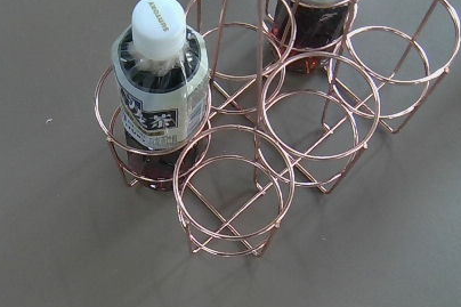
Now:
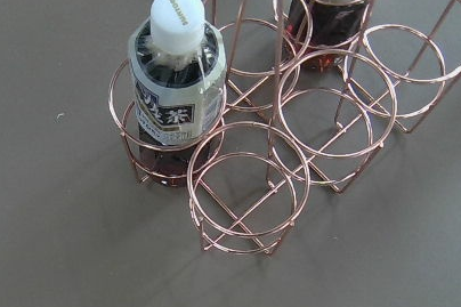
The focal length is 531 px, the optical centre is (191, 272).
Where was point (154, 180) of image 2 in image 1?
[142, 184]
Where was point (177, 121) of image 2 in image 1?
[162, 126]
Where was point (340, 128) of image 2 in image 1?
[327, 129]
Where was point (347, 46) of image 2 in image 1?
[332, 48]
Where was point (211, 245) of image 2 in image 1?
[199, 248]
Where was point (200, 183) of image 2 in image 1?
[188, 186]
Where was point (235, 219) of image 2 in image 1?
[224, 222]
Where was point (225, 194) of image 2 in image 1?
[213, 197]
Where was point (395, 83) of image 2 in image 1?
[380, 85]
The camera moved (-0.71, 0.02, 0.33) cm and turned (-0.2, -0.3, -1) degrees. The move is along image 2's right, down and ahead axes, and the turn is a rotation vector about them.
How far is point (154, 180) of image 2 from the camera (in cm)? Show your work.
Match in image 1: (142, 184)
Lens distortion: small
With the camera's turn undone = (142, 184) rotated by (0.2, 0.3, 1) degrees = (146, 181)
Disparity in x = 146 − 154 = -8 px, too small to triangulate
Depth by eye ≈ 49.4 cm
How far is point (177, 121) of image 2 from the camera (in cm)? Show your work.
Match in image 1: (162, 126)
Lens distortion: small
With the camera's turn undone = (162, 126) rotated by (0.2, 0.3, 1) degrees = (167, 124)
Disparity in x = 167 − 177 = -10 px
Pixels from centre = 167 − 191 = -24 px
Depth = (focal length × move right − pixels from centre × move ahead) / disparity = (531 × (-0.71) − (-24) × 0.33) / (-10) = (-377.01 − (-7.92)) / (-10) = -369.09 / (-10) = 36.9 cm
